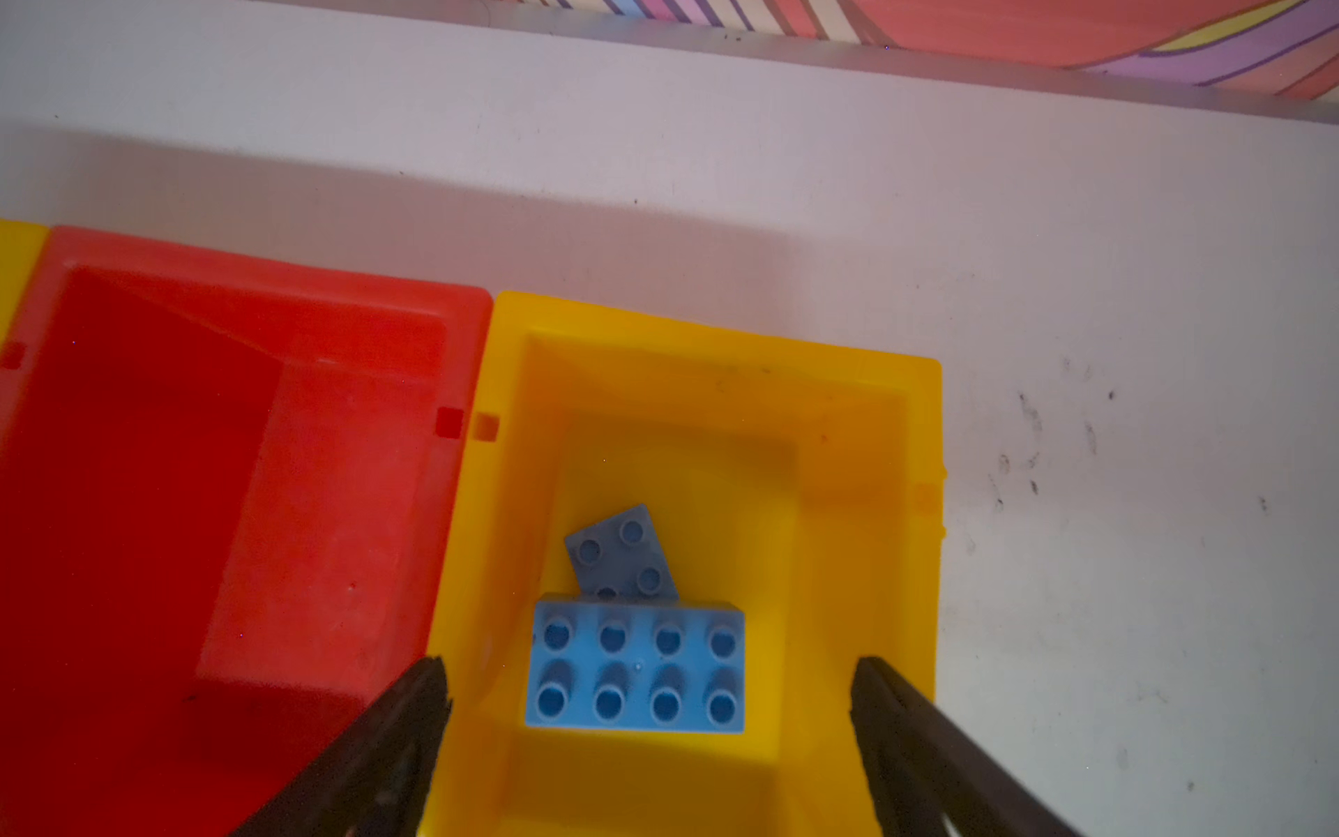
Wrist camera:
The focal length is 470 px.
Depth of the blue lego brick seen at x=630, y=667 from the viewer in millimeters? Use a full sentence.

The blue lego brick seen at x=630, y=667 appears at a camera distance of 138 mm.

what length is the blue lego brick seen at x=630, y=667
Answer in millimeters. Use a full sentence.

At full length, the blue lego brick seen at x=630, y=667 measures close to 63 mm.

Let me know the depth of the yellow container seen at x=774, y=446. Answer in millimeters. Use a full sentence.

Judging by eye, the yellow container seen at x=774, y=446 is 192 mm from the camera.

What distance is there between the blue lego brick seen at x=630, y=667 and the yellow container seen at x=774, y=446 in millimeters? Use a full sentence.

From the blue lego brick seen at x=630, y=667 to the yellow container seen at x=774, y=446 it is 97 mm.

